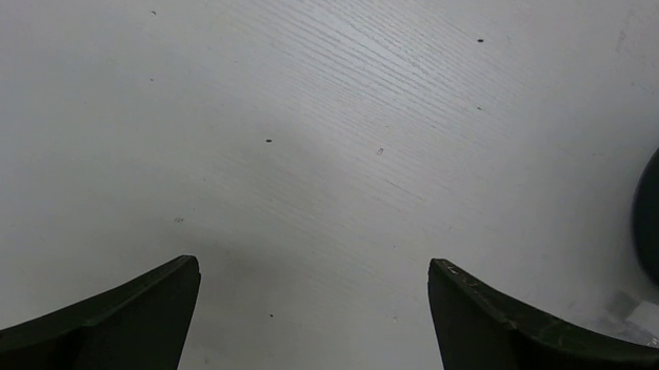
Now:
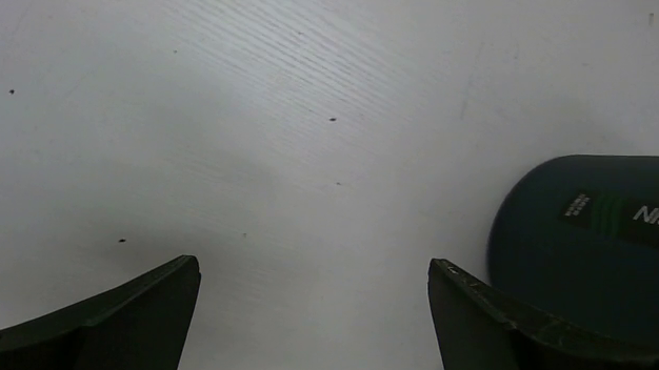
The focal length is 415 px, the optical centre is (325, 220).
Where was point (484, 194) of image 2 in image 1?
[636, 139]
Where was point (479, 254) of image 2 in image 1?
[624, 206]
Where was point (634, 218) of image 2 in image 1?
out of view
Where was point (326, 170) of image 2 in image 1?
[469, 93]
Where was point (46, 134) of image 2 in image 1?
[218, 31]
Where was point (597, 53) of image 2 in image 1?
out of view
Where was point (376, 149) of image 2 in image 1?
[522, 76]
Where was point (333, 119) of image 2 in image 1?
[480, 40]
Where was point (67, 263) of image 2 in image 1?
[219, 156]
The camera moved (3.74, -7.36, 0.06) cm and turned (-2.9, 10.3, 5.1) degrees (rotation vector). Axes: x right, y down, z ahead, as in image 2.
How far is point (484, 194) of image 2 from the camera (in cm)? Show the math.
In image 1: (636, 139)
Lens distortion: small
Corrected for the turn = (636, 139) rotated by (2.9, -10.3, -5.1) degrees = (527, 105)
Disparity in y = 105 - 194 = -89 px
Pixels from centre = 105 - 220 = -115 px
Depth = (focal length * move down - pixels from centre * move ahead) / disparity = (415 * (-7.36) - (-115) * 0.06) / (-89) = (-3054.4 - (-6.9)) / (-89) = -3047.5 / (-89) = 34.2 cm
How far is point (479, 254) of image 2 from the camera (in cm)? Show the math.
In image 1: (624, 206)
Lens distortion: small
Corrected for the turn = (624, 206) rotated by (2.9, -10.3, -5.1) degrees = (521, 167)
Disparity in y = 167 - 254 = -87 px
Pixels from centre = 167 - 220 = -53 px
Depth = (focal length * move down - pixels from centre * move ahead) / disparity = (415 * (-7.36) - (-53) * 0.06) / (-87) = (-3054.4 - (-3.18)) / (-87) = -3051.22 / (-87) = 35.1 cm
